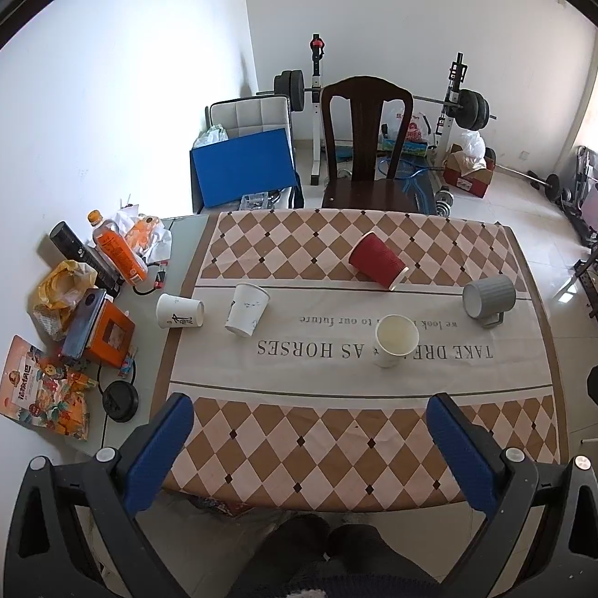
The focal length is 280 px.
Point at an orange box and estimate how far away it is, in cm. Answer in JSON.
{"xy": [476, 183], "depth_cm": 178.9}
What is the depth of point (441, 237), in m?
0.666
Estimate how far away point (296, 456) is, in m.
0.438
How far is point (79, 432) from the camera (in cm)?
42.5
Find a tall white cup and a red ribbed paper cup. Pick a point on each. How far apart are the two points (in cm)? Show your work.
Tall white cup: at (174, 312), depth ~ 52.4 cm
Red ribbed paper cup: at (371, 256), depth ~ 55.6 cm
Gap in the image plane ~ 41.3 cm
Depth gap = 55.6 - 52.4 = 3.2 cm
Total distance = sqrt(gap in the image plane**2 + depth gap**2) = sqrt(41.3**2 + 3.2**2) = 41.4 cm
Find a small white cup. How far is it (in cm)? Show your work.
Position in the image: (251, 300)
Edges: (233, 332), (256, 285)
Apparent size = sqrt((256 - 233)**2 + (332 - 285)**2) = 52 px
Actual size ~ 10.0 cm
Distance from the camera = focal length * actual size / apparent size = 280 * 10.0 / 52 = 53.8 cm
